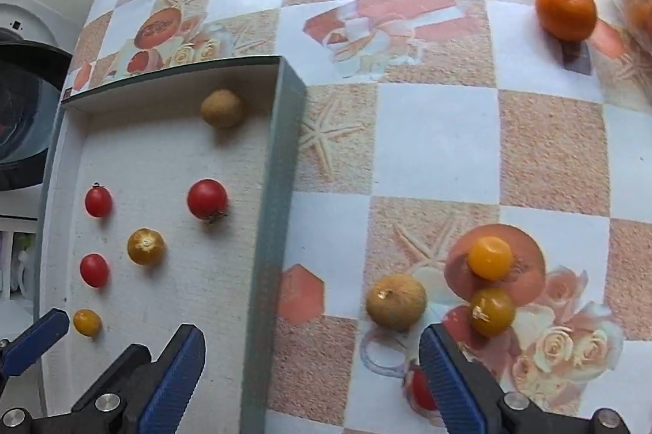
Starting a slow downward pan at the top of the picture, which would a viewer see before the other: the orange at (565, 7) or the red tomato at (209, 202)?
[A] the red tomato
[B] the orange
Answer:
[B]
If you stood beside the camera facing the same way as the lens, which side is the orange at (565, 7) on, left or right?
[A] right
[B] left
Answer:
[A]
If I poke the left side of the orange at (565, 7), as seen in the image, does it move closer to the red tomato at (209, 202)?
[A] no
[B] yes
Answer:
[A]
